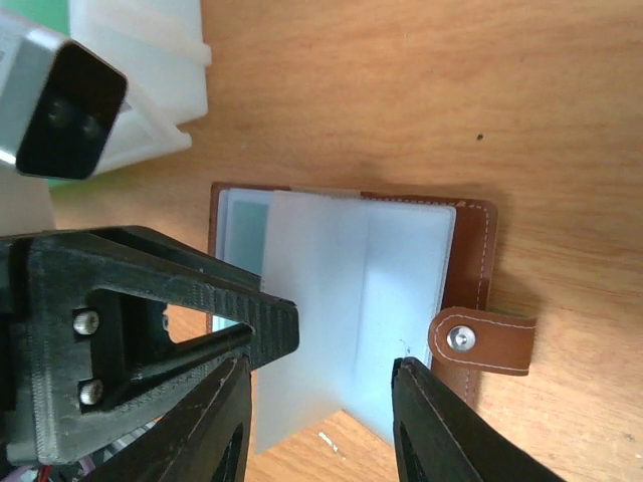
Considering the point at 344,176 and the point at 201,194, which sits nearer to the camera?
the point at 344,176

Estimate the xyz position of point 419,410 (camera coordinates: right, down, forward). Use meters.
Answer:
(0.019, 0.032, 0.073)

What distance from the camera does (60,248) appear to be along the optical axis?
0.109m

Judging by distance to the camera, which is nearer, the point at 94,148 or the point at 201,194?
the point at 94,148

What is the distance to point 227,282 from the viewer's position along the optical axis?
12.9 centimetres

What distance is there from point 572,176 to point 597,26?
0.050 m

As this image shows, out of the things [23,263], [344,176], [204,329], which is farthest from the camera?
[204,329]

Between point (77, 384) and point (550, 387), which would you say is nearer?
point (77, 384)

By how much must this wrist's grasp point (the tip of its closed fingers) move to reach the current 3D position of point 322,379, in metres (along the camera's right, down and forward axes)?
(0.001, 0.024, 0.067)

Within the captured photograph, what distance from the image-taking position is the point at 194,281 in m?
0.121

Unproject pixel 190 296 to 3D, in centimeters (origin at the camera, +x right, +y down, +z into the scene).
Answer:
(-3.9, 1.8, 12.1)

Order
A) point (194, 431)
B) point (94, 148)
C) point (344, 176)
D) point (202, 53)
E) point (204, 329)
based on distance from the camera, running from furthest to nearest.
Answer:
point (204, 329) > point (202, 53) > point (344, 176) > point (94, 148) > point (194, 431)

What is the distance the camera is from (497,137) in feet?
0.490

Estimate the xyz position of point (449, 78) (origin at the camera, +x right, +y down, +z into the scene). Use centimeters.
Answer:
(5.3, -6.4, 15.8)

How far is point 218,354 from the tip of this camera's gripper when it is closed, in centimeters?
4.9

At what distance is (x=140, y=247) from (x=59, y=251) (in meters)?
0.041

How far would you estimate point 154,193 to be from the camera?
0.893 ft

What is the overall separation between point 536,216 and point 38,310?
0.163m

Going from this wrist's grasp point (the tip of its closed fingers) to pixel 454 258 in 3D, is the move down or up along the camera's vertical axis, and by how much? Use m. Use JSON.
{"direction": "up", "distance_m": 0.026}

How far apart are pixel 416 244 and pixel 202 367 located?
3.49 inches

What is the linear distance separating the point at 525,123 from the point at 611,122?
0.026m

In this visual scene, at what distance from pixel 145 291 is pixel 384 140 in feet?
0.381

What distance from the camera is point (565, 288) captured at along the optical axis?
0.457ft

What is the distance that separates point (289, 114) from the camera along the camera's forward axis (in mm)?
204

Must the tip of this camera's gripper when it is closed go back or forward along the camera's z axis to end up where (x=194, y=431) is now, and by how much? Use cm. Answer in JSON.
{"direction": "back", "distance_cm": 3.4}

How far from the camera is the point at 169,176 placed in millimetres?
262

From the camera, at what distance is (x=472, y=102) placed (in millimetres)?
154
